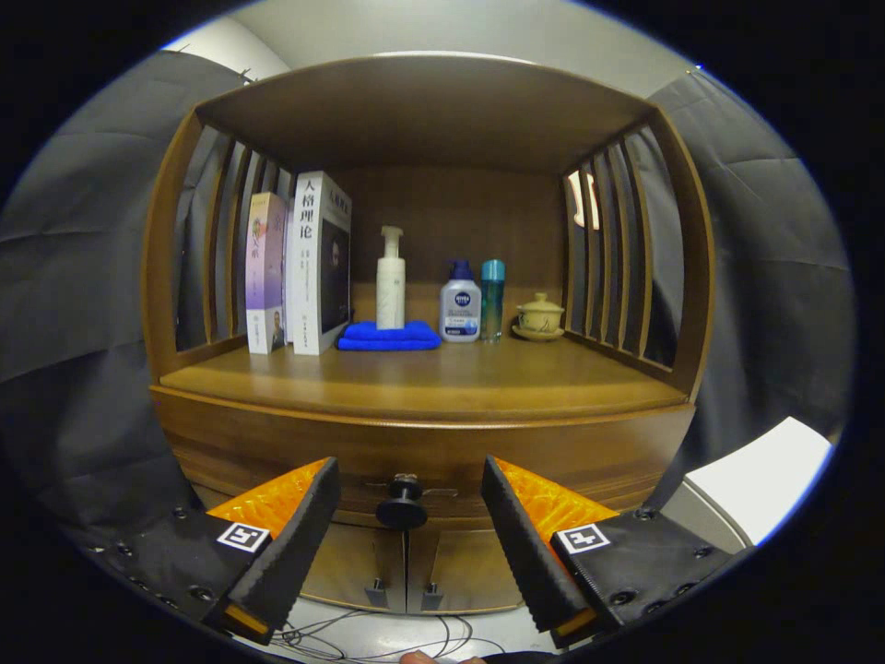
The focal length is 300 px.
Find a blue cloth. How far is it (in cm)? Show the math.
Pixel: (414, 337)
Edge pixels: (343, 335), (437, 335)
Apparent size = 437 − 343 = 94 px
Physical size ≈ 12.0 cm
Depth = focal length × physical size / apparent size = 300 × 12.0 / 94 = 38.3 cm
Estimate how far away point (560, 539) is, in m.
0.07
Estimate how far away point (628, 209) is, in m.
0.29
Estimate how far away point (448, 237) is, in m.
0.50
